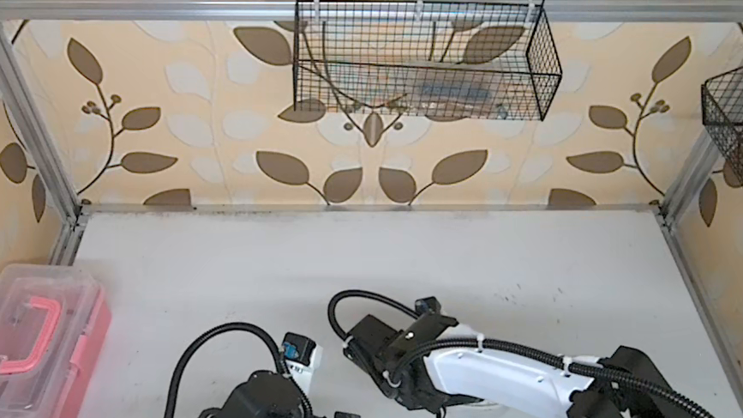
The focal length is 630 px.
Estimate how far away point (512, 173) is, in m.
1.201
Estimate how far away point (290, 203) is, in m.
1.254
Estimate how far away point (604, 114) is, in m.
1.102
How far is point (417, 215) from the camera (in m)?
1.237
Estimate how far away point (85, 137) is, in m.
1.139
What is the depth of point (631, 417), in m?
0.578
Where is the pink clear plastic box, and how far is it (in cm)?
(27, 376), 88.3 cm
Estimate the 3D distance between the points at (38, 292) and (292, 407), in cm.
58.6
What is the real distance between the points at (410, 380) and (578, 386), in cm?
19.6
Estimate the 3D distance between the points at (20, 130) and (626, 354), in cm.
101.7
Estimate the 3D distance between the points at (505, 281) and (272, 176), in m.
0.476
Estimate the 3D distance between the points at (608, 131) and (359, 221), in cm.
47.3
